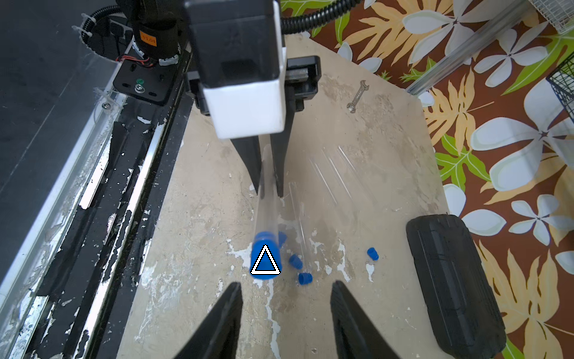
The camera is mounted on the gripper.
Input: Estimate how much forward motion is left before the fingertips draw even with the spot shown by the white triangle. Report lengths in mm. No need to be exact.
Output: 8 mm
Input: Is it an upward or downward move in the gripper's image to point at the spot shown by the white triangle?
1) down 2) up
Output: 2
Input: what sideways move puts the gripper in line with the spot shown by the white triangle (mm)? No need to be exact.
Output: 10 mm left
